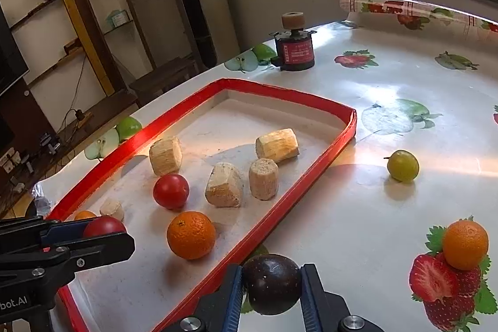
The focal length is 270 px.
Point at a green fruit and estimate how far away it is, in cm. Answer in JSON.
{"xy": [403, 165], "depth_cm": 20.3}
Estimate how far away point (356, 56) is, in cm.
39.9
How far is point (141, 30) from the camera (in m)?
1.514
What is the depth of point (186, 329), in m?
0.074
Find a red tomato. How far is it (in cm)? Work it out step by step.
Pixel: (172, 189)
Endpoints: (163, 206), (179, 174)
Span in the image = √((179 - 163)² + (206 - 174)²) = 36 px
Actual span ≈ 3.1 cm
Depth = focal length · actual span / span in the image = 270 · 3.1 / 36 = 23.2 cm
